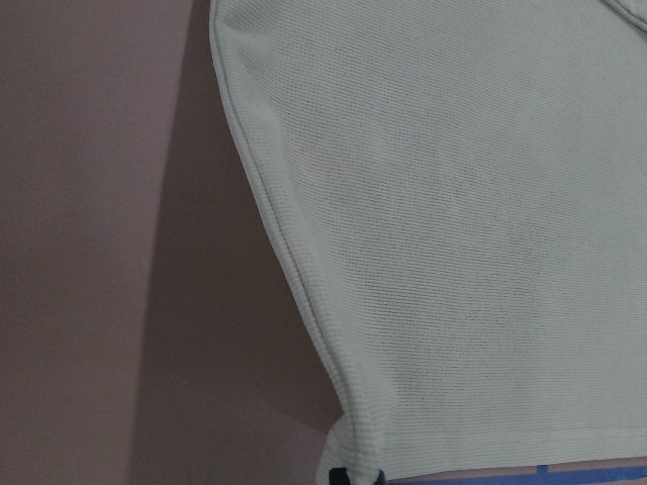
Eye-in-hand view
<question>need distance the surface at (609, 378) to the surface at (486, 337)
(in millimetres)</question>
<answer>around 110 mm</answer>
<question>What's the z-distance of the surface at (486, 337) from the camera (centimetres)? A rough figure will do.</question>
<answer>around 28 cm</answer>
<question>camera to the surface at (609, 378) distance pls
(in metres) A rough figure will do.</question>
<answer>around 0.32 m</answer>
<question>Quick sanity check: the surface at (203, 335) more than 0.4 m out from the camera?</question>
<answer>no</answer>
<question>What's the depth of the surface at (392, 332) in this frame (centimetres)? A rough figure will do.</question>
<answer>around 25 cm</answer>
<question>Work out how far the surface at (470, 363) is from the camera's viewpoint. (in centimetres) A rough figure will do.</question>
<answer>around 27 cm</answer>
